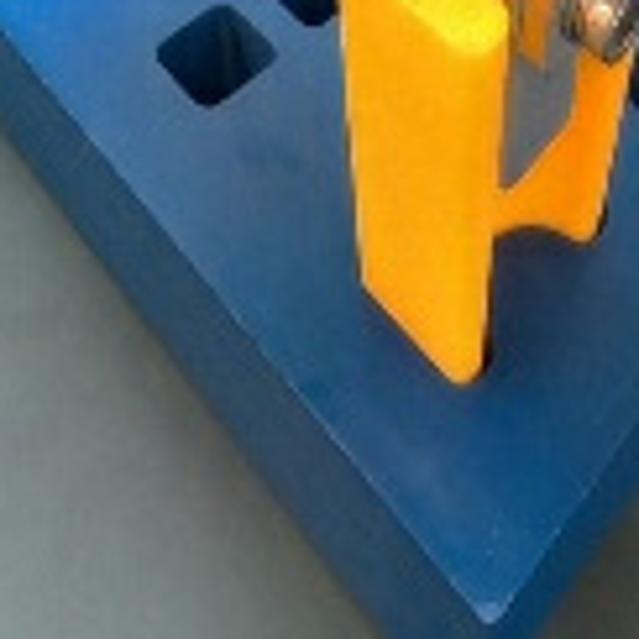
the spot at pixel (489, 23) camera depth (cm): 10.5
camera depth of the spot at pixel (96, 206) (cm): 21.4
depth of the spot at pixel (442, 34) (cm): 10.6
more remote of the spot at pixel (474, 96) and the spot at pixel (170, 149): spot at pixel (170, 149)
